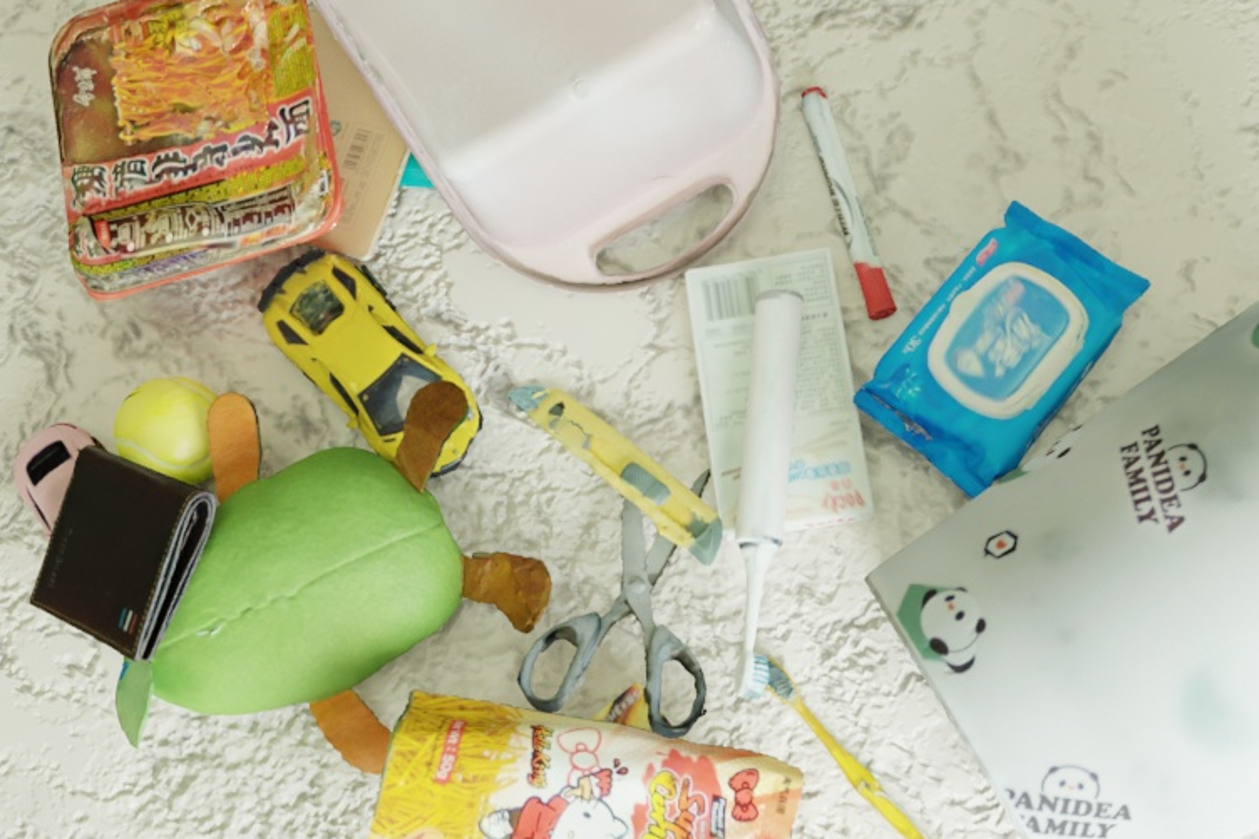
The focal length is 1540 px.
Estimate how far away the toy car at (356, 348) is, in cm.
89.1
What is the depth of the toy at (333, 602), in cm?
84.2
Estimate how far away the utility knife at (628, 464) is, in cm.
86.1
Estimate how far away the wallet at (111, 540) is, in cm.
83.4
